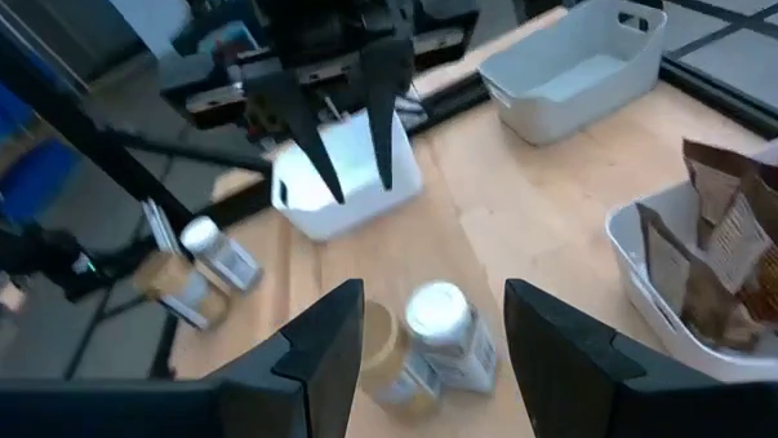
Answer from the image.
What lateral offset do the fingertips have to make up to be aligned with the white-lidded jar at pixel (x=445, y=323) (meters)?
0.025 m right

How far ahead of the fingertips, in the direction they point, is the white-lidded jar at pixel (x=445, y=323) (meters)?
0.150 m

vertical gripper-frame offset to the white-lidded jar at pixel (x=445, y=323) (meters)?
0.111 m down

